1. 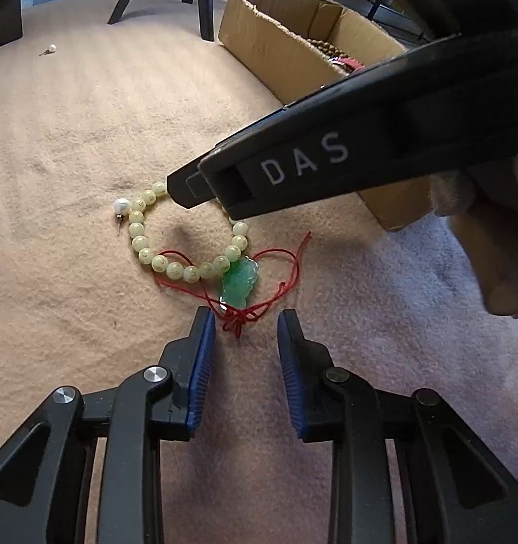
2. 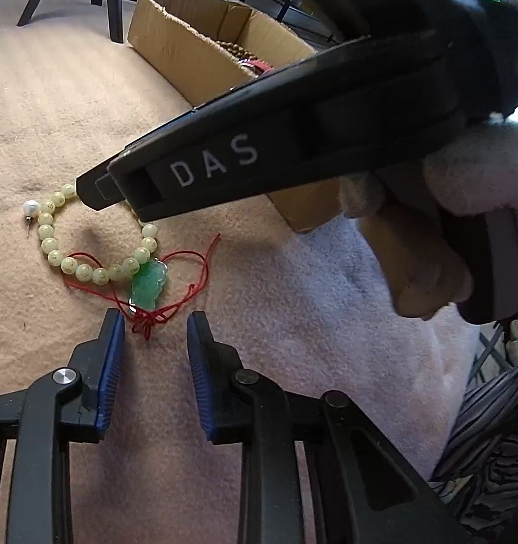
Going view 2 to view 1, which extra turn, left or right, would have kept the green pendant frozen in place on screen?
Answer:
Right
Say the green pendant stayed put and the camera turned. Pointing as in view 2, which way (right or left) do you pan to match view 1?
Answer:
Left
